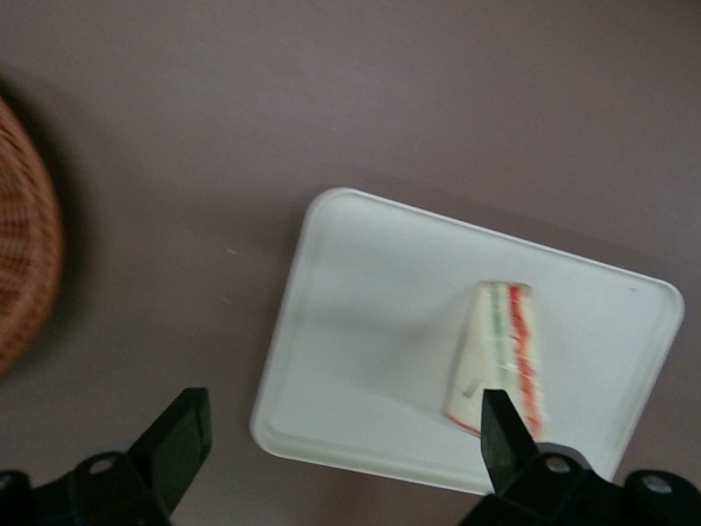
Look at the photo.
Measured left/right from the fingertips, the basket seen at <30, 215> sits 24 centimeters to the left.
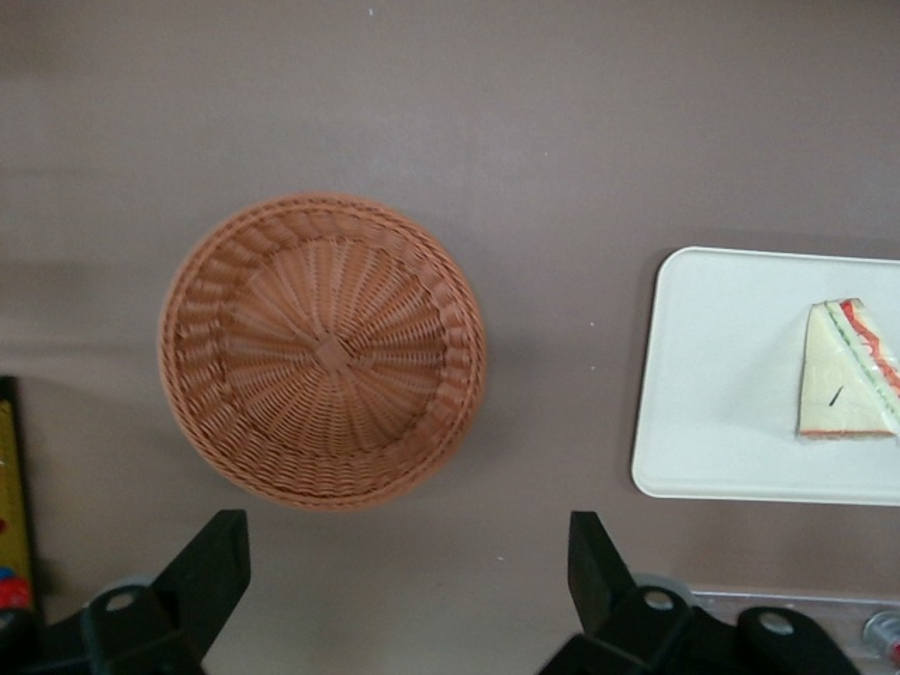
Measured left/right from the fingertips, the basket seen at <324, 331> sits 11 centimeters to the left.
